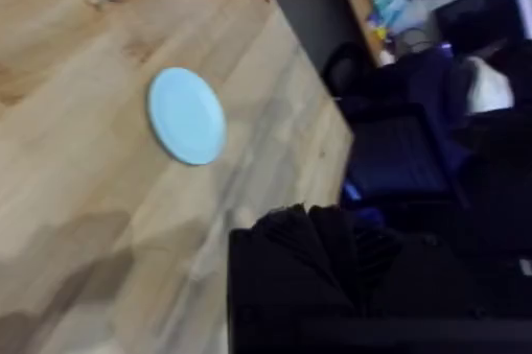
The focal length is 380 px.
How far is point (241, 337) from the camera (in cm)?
11.9
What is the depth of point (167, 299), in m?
0.37
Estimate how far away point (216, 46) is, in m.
0.52
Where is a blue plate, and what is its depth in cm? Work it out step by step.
Location: (186, 113)
Edge pixels: (163, 70), (210, 162)
Apparent span = √((210 - 163)² + (162 - 70)²) = 103 px
Real span ≈ 11.5 cm
Depth = focal length × real span / apparent span = 380 × 11.5 / 103 = 42.4 cm
